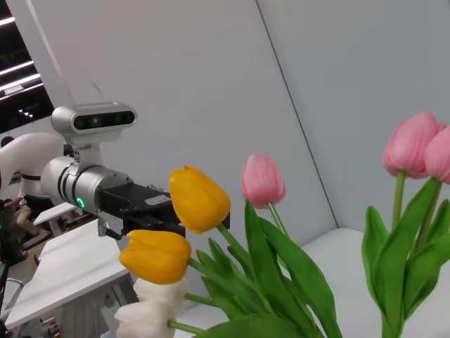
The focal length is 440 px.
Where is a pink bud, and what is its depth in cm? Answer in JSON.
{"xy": [261, 179], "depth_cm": 32.2}
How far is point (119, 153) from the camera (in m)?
0.752
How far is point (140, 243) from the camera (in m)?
0.279
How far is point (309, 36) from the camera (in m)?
0.730
